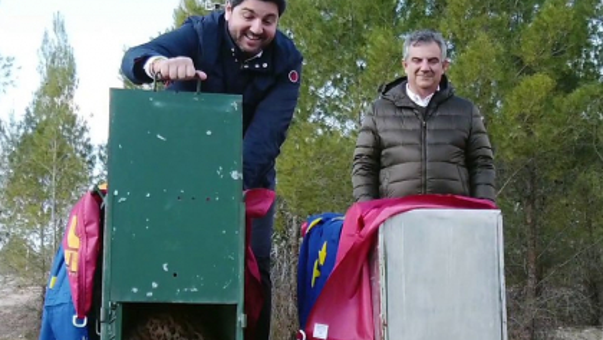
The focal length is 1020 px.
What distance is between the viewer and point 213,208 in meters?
3.81

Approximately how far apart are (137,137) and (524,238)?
1271 cm

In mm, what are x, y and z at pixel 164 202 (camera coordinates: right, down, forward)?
(-505, 122, 3779)

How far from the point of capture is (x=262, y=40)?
14.0ft

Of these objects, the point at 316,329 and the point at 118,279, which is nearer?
the point at 118,279

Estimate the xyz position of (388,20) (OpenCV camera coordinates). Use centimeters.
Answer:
(124, -213, 1461)

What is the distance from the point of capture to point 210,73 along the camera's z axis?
436cm

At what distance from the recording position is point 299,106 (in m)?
15.0

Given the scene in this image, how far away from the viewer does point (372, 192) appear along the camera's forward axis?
470cm

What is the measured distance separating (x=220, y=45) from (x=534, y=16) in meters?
10.4

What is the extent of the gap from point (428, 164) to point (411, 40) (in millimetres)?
587

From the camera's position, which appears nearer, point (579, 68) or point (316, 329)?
point (316, 329)

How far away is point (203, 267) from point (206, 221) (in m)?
0.17

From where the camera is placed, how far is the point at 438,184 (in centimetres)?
452

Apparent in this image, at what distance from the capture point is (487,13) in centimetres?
1394

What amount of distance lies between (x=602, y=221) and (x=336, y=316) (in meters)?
13.6

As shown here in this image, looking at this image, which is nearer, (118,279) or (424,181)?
(118,279)

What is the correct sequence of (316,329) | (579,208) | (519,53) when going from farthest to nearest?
(579,208), (519,53), (316,329)

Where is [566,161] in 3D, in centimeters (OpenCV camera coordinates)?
(405, -13, 1557)

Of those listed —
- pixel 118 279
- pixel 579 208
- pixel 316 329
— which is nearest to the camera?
pixel 118 279

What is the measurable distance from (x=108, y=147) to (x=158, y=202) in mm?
297

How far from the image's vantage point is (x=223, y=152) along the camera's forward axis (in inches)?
152

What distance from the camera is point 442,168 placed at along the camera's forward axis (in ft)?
14.9
